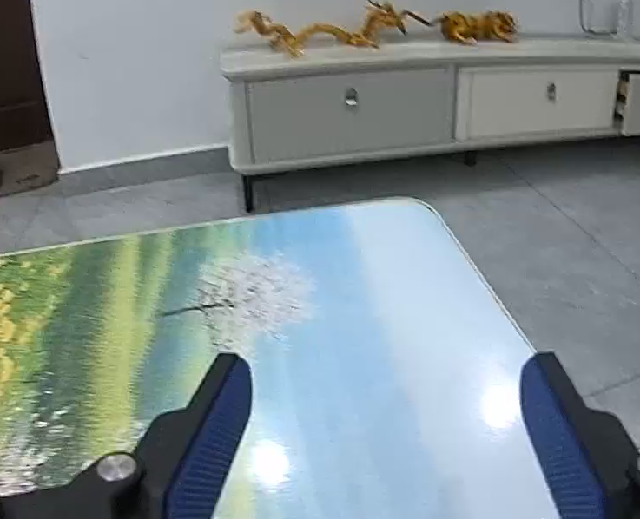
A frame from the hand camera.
Distance (the surface at (99, 331), the low TV cabinet at (465, 100)) (cm): 130.5
the landscape-printed table at (64, 357) distance to camera (cm): 36.5
far object the surface at (469, 337) vs the surface at (427, 183): surface at (427, 183)
the surface at (385, 493) camera distance (cm): 26.5
camera range to the low TV cabinet at (465, 100) (cm): 143.8
